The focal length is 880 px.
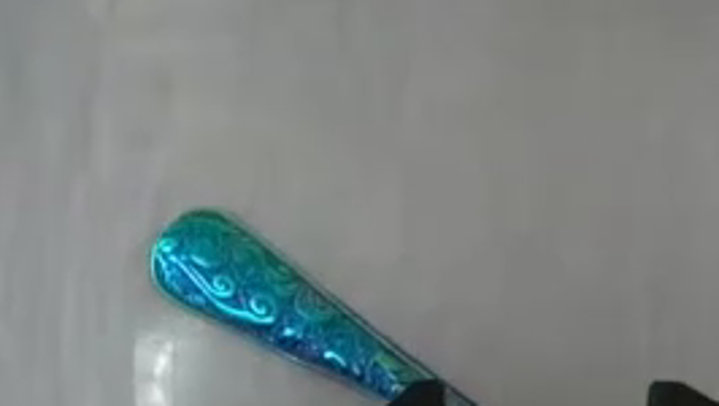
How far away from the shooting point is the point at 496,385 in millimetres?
172

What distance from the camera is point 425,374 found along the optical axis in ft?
0.565

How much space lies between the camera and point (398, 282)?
17.8 centimetres

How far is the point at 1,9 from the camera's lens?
193 mm

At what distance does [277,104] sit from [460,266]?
5.1 cm

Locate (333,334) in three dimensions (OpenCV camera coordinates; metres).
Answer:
(-0.005, 0.026, 0.174)

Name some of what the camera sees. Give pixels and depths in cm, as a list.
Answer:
- teal handle (271, 301): 17.5 cm

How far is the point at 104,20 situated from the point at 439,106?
0.236 feet

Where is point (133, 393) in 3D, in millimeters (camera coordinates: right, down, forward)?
(-43, 37, 174)

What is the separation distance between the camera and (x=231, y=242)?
179 millimetres

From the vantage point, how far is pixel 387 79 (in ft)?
0.616

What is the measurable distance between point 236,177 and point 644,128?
0.086m

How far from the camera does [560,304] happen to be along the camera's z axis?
6.92 inches

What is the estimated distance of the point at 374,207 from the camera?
0.182 metres

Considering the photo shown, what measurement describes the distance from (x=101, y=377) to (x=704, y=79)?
14.0cm
